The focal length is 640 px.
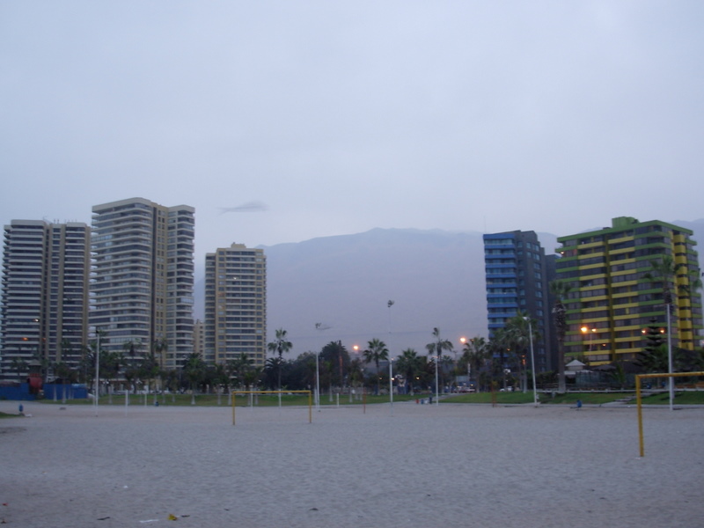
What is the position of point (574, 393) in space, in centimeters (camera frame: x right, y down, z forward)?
(1957, 1143, 5650)

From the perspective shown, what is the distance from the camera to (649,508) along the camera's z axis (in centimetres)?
896

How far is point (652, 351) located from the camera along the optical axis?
61688mm

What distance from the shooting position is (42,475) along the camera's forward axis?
13.4 m

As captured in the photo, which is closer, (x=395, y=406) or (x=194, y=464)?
(x=194, y=464)

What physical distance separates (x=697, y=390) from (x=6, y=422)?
4606 cm

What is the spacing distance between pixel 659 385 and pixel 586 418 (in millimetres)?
35952

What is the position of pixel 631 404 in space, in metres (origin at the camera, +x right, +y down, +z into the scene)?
(19.57, 9.83, 44.94)

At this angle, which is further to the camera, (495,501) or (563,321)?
(563,321)

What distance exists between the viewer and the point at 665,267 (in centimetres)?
5400

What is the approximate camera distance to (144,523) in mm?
8586

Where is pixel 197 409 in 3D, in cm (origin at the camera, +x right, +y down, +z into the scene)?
(-1712, 1615, 7112)

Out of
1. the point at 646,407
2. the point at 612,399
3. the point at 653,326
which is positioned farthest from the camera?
the point at 653,326

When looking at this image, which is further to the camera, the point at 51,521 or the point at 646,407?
the point at 646,407

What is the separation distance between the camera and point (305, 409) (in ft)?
205

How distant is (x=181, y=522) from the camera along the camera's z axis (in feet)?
28.3

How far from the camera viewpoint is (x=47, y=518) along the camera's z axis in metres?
8.80

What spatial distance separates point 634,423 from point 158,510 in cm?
2338

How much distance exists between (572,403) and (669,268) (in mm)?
14406

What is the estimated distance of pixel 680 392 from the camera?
152 ft

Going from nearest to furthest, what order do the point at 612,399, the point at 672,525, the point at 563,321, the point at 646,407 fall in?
the point at 672,525 → the point at 646,407 → the point at 612,399 → the point at 563,321

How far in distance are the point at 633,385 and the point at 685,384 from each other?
6.23 metres

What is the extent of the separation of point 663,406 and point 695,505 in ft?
120
